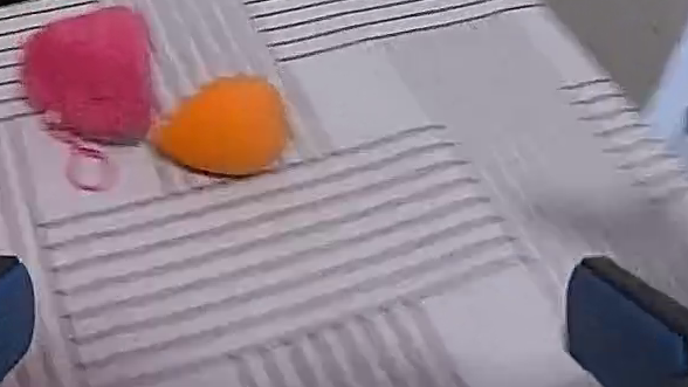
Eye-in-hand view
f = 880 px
<question>Turn this picture upside down. Is the orange plush ball then on the left or right of the pink pompom?
[a] left [b] right</question>
<answer>a</answer>
<question>In a mirror-image copy of this picture, where would the orange plush ball be relative to the pink pompom: right or left?
[a] left [b] right</question>
<answer>a</answer>
